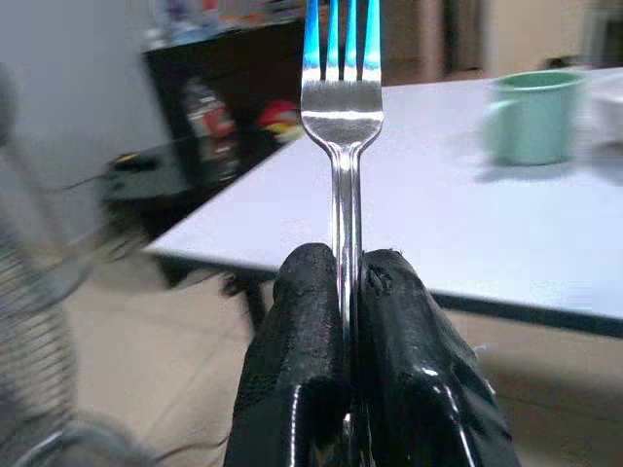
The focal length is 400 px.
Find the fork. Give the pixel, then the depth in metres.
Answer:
[341, 108], 0.119 metres

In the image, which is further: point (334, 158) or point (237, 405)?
point (334, 158)

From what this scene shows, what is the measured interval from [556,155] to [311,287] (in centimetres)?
42.0

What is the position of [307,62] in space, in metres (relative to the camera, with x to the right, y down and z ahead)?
(-0.003, -0.055, 0.126)

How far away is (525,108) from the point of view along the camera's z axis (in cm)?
37.6

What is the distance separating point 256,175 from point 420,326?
1.622 feet

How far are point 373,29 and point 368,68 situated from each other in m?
0.015

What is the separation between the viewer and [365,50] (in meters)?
0.126

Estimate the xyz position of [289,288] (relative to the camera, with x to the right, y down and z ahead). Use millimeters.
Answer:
(-5, 10, 75)

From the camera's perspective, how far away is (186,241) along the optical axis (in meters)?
0.418

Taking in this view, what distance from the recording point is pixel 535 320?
25.7cm

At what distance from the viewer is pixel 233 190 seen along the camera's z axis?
510mm

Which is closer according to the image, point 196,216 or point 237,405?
point 237,405

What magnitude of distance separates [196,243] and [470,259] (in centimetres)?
26.7

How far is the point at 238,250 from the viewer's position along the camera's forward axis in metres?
0.382

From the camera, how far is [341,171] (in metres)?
0.110

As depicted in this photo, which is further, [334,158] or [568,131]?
[568,131]

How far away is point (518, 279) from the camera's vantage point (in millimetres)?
279
